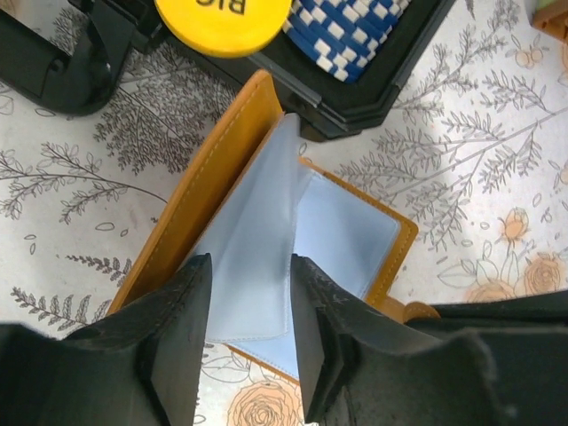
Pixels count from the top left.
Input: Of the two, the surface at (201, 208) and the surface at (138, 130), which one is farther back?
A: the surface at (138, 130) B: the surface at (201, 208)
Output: A
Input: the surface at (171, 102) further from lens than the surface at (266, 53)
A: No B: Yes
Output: B
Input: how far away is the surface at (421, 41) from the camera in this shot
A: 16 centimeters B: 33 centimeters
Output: A
